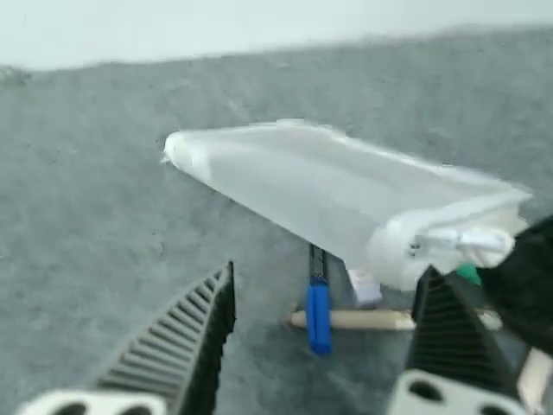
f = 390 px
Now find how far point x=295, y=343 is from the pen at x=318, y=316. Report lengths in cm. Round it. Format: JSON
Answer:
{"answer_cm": 2}
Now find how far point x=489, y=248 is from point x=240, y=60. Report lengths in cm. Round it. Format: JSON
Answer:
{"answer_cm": 37}
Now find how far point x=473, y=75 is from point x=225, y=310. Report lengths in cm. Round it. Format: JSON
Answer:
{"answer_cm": 34}
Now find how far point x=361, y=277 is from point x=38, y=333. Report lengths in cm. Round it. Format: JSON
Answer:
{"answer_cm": 21}
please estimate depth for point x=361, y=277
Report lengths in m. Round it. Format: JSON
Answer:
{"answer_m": 0.24}
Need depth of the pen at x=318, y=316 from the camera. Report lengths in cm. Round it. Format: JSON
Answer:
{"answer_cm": 22}
